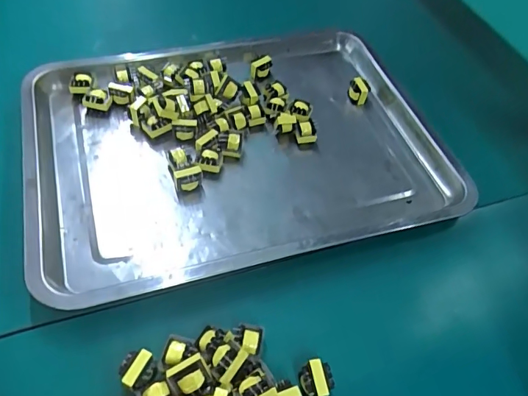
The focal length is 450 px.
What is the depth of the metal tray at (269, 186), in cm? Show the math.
Edge pixels: (25, 287), (470, 178)
True span ~ 45.4 cm
Span in the image = sqrt((470 - 25)**2 + (287 - 178)**2) = 458 px
Distance = focal length * true span / span in the image = 450 * 45.4 / 458 = 44.6 cm
